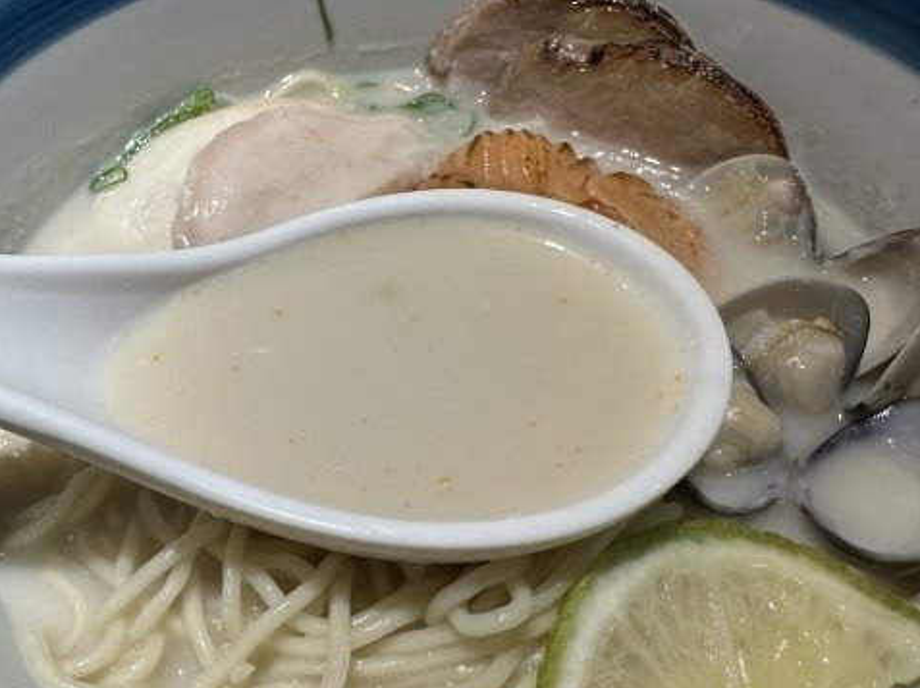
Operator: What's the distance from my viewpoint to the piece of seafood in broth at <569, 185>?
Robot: 0.266 metres
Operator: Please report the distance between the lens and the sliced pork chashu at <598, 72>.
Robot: 0.282 metres
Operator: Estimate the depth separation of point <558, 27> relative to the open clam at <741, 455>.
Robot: 0.043 metres
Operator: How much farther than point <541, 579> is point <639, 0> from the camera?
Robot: 0.042 metres
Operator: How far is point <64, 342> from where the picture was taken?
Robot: 0.236 metres
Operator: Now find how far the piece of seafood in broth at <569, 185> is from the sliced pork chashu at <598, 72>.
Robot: 0.027 metres
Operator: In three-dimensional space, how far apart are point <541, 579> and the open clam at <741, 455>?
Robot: 0.036 metres
